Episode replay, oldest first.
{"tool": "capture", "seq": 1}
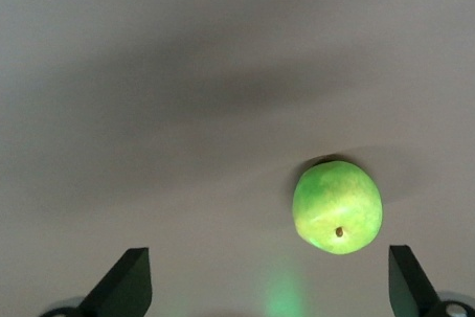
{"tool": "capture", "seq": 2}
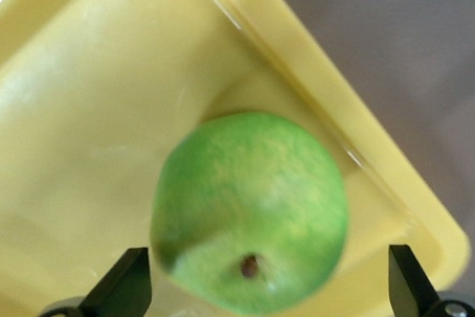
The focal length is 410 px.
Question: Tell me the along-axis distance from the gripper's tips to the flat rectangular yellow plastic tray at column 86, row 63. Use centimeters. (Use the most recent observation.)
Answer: 1.7 cm.

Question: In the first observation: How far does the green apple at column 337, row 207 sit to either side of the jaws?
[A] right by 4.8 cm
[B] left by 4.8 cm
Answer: A

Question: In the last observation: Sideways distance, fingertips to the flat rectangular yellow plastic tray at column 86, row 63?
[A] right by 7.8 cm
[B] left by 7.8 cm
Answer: B

